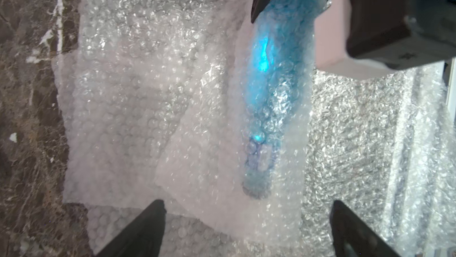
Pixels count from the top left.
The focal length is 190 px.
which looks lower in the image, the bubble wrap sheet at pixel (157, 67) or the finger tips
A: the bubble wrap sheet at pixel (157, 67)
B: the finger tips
B
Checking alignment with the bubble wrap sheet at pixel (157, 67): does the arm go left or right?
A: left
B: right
A
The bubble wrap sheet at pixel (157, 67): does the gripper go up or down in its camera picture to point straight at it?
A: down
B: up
B
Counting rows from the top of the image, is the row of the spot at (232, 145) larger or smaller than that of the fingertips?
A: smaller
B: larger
A
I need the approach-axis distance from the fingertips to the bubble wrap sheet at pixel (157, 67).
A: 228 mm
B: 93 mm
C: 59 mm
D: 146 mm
D
